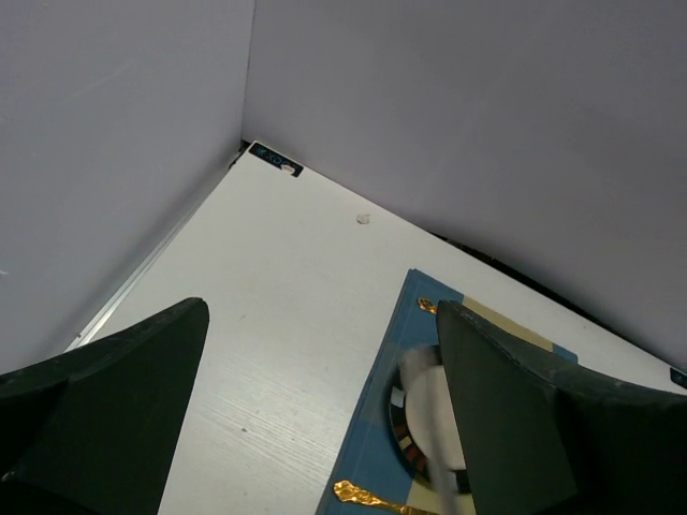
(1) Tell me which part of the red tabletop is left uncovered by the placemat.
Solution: The tabletop is white, not red, and the area to the left of the placemat is uncovered.
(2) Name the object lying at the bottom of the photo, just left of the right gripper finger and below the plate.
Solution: It is the ornate gold handle of a piece of cutlery.
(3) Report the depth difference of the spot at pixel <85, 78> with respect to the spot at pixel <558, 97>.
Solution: Approximately -19.0 cm
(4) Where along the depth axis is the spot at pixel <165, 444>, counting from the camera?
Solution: Approximately 11.8 cm
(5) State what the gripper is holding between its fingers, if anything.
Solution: Nothing that can be seen.
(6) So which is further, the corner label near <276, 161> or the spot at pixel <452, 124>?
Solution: The corner label near <276, 161>
